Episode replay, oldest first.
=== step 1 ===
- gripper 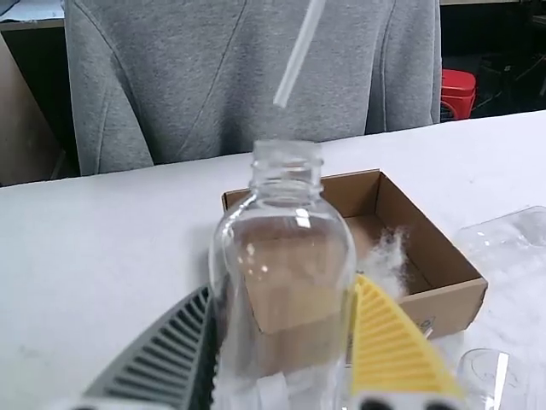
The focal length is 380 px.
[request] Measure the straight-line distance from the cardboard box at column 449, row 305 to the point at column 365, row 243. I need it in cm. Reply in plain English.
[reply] They're about 11.4 cm apart.
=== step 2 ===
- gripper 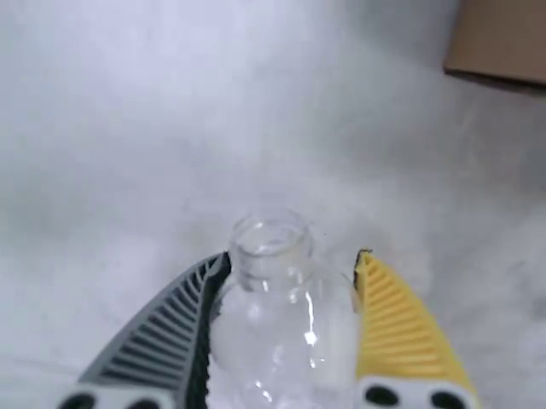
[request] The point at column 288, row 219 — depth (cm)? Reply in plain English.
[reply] Roughly 13.4 cm from the viewpoint.
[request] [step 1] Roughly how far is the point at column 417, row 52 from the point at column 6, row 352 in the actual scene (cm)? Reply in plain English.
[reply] The distance is about 56.7 cm.
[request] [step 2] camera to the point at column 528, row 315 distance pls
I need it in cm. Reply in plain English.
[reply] I'd say 15.0 cm.
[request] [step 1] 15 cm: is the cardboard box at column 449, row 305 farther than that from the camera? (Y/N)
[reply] Y
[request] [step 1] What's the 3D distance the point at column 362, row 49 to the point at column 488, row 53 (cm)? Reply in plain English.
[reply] It comes to 203.4 cm.
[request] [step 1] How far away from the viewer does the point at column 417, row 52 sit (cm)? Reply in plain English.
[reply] Approximately 52.9 cm.
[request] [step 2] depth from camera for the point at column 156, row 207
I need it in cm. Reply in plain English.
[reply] Roughly 13.1 cm from the viewpoint.
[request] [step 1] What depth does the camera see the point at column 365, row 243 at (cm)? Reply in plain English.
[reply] I'd say 36.8 cm.
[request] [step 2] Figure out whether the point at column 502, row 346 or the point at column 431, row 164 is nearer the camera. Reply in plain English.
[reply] The point at column 431, row 164 is nearer the lens.
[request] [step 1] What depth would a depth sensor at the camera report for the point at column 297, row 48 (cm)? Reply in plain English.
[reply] 47.1 cm or so.
